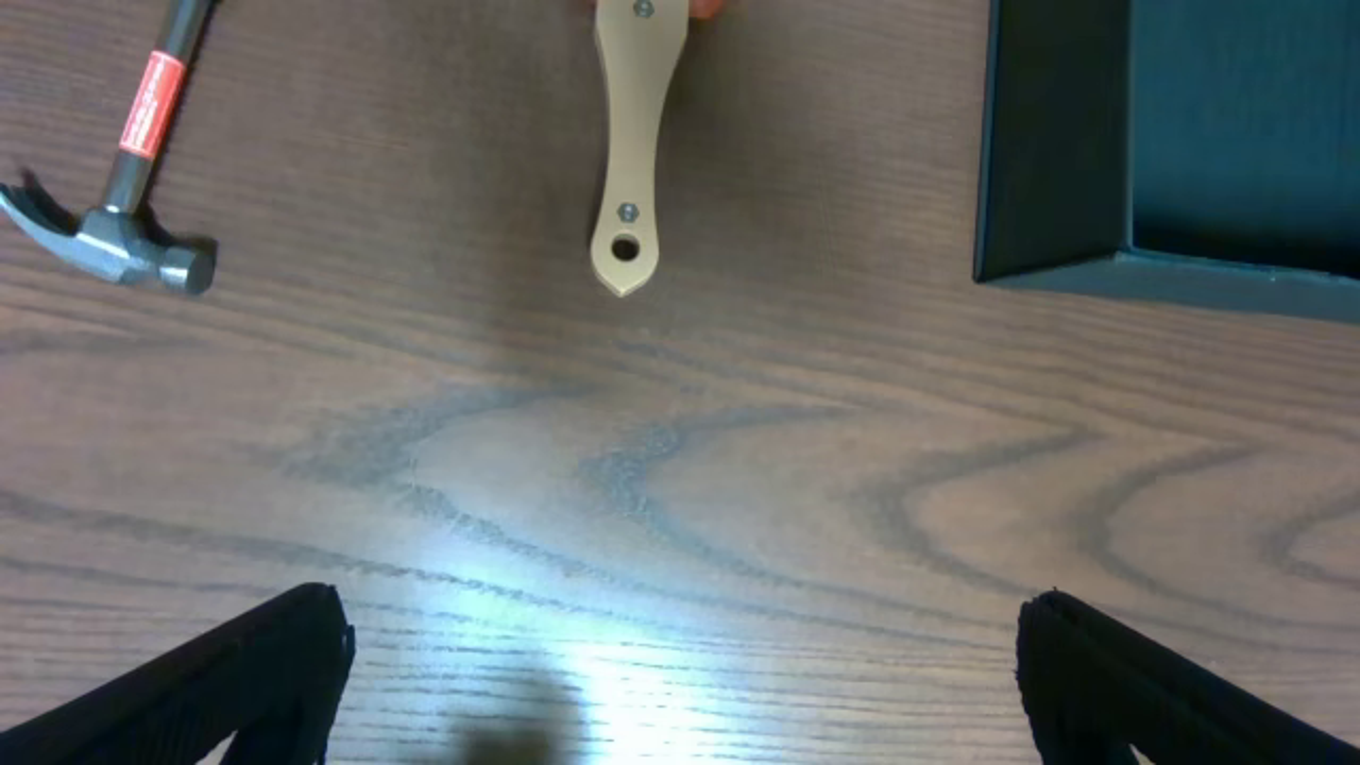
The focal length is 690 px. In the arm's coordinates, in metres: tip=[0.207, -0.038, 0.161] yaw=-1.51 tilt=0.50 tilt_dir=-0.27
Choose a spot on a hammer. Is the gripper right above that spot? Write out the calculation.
Hammer: pixel (107, 245)
Spot straight below the gripper: (605, 478)
Error right in the picture ≈ -0.165 m
Error up in the picture ≈ 0.080 m
Picture right, in the arm's axes = (cos(yaw), sin(yaw)) = (cos(-1.51), sin(-1.51)) = (0.061, -0.998)
Picture up, in the arm's axes = (-sin(yaw), cos(yaw)) = (0.998, 0.061)
Move = error right * picture right + error up * picture up = -0.165 * (0.061, -0.998) + 0.080 * (0.998, 0.061) = (0.070, 0.170) m
New position = tip + move = (0.207, -0.038) + (0.070, 0.170) = (0.277, 0.132) m
Length of the move = sqrt(0.070^2 + 0.170^2) = 0.184 m
Lined up (within 0.02 m)? 0.184 >= 0.02, so no
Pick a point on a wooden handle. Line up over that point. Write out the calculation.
Wooden handle: pixel (625, 266)
Spot straight below the gripper: (605, 478)
Error right in the picture ≈ 0.006 m
Error up in the picture ≈ 0.078 m
Picture right, in the arm's axes = (cos(yaw), sin(yaw)) = (cos(-1.51), sin(-1.51)) = (0.061, -0.998)
Picture up, in the arm's axes = (-sin(yaw), cos(yaw)) = (0.998, 0.061)
Move = error right * picture right + error up * picture up = 0.006 * (0.061, -0.998) + 0.078 * (0.998, 0.061) = (0.078, -0.001) m
New position = tip + move = (0.207, -0.038) + (0.078, -0.001) = (0.285, -0.039) m
Length of the move = sqrt(0.078^2 + (-0.001)^2) = 0.078 m
Lined up already (within 0.02 m)? 0.078 >= 0.02, so no
